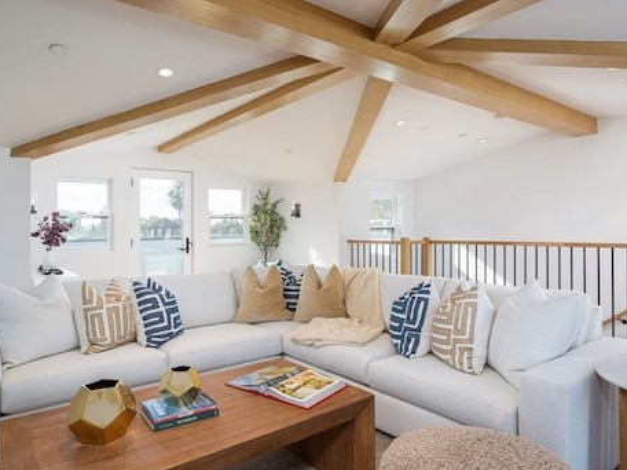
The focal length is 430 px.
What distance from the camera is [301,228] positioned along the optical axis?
22.9ft

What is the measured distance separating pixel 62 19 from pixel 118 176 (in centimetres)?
377

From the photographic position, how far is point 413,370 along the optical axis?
2484mm

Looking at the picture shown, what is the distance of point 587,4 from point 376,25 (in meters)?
1.21

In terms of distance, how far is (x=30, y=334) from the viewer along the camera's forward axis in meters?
2.56

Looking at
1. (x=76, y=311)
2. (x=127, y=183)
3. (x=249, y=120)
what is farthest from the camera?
(x=127, y=183)

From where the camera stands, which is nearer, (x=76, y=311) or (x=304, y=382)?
(x=304, y=382)

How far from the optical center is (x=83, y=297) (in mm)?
2829

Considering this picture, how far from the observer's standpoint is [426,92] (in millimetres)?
4052

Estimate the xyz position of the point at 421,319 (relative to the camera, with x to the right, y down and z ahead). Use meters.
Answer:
(0.68, 0.54, 2.75)

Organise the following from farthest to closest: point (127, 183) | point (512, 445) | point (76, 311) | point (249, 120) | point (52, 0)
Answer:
point (127, 183), point (249, 120), point (76, 311), point (52, 0), point (512, 445)

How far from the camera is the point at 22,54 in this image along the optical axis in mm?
2489

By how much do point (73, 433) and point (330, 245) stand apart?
5034 millimetres

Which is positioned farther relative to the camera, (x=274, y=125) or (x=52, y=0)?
(x=274, y=125)

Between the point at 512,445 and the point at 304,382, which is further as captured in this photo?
the point at 304,382

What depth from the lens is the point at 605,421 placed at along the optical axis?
2161 millimetres

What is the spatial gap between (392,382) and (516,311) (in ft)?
2.60

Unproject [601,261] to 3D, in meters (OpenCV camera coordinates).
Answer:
(3.62, 0.34, 5.55)

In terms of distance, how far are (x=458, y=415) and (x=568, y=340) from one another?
0.74 m

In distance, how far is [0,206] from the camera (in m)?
3.54

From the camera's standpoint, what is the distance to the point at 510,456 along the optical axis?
1502mm

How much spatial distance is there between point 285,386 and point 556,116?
4298 mm

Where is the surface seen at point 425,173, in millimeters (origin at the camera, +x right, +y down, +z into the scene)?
(1853, -1014, 7243)
